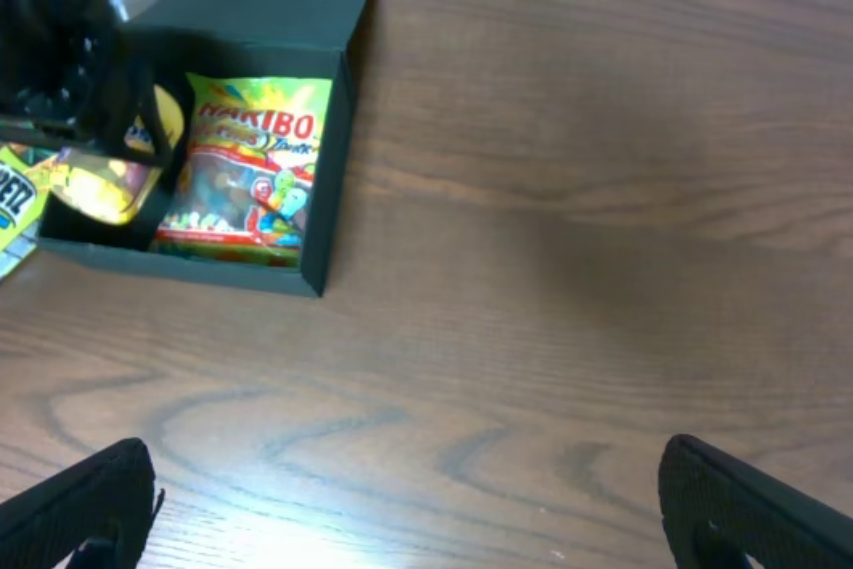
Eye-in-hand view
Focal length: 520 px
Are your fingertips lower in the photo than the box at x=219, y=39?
Yes.
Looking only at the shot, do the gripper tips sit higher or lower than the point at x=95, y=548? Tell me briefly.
In the shot, the gripper tips appear higher than the point at x=95, y=548.
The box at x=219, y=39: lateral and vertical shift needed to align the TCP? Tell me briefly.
Roughly 142mm to the left and 79mm up.
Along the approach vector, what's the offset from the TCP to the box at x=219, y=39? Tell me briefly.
Something like 373mm.
